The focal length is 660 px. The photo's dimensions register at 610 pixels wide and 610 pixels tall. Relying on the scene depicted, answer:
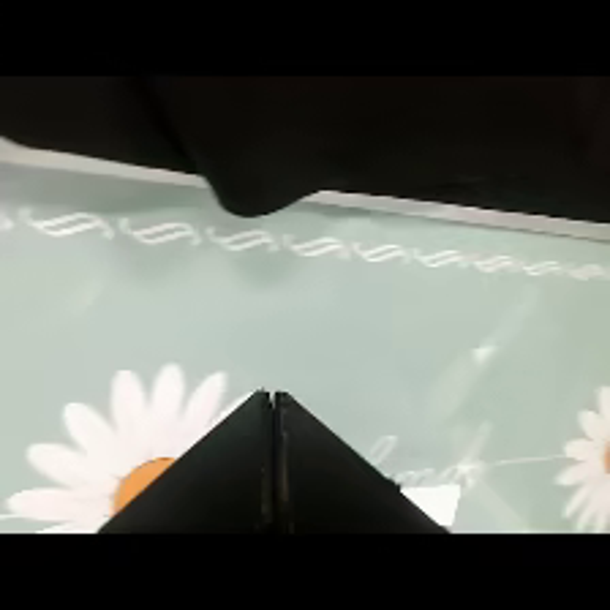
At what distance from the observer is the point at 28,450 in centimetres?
24.6

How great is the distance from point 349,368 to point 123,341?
0.11 metres

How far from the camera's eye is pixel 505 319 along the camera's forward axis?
338 mm

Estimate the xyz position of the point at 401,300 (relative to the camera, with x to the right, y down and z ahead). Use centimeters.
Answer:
(5.5, -0.7, 30.6)

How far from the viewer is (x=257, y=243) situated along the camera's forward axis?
0.27 m

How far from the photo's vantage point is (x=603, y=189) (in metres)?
0.34

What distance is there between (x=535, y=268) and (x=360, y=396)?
116 millimetres

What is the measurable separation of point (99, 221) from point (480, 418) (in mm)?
223

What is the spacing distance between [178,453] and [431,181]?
16.3cm

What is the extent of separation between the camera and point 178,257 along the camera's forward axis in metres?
0.25

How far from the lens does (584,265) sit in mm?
353

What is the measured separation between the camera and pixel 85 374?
0.25 metres

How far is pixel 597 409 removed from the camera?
1.283 feet

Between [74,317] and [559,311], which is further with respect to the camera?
[559,311]

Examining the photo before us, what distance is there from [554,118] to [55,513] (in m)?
0.28

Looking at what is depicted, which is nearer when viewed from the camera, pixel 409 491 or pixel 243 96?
pixel 243 96

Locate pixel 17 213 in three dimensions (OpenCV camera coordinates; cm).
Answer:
(-9.1, -3.5, 22.4)

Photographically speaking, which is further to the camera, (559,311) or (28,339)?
(559,311)

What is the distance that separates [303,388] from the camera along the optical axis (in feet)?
0.96

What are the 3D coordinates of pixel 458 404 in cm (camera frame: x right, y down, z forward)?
(9.1, 4.6, 33.9)

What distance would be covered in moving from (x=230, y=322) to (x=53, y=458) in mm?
86
